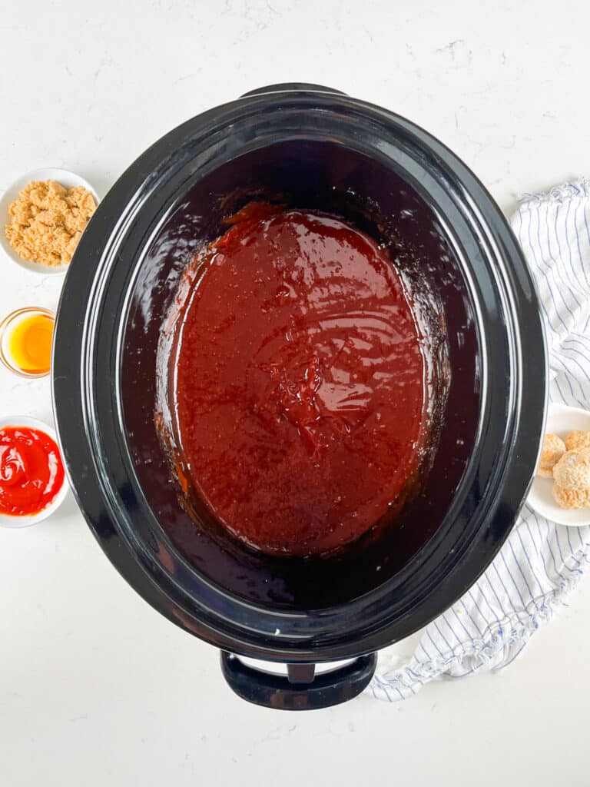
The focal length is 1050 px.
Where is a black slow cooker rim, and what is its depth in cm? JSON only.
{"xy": [81, 399], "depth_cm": 65.2}
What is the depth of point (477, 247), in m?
0.660
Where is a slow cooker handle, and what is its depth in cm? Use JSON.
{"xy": [298, 682], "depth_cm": 69.8}
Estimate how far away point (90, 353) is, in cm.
65.3
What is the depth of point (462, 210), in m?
0.660
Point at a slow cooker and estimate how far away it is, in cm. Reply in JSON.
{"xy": [472, 415], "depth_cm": 67.9}
